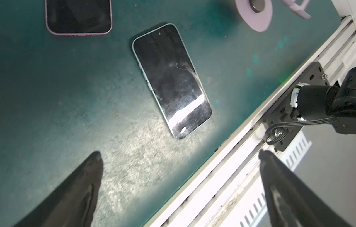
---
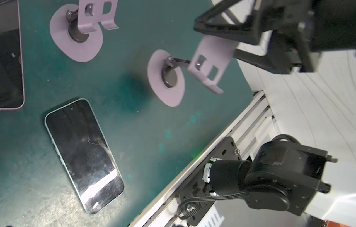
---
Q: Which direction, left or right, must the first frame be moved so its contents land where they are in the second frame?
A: Left
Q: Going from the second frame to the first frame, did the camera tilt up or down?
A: Down
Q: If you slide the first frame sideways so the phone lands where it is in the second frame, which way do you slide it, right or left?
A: Left
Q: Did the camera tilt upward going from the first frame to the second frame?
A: Yes
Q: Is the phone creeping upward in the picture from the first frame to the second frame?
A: No
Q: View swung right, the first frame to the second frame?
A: Yes
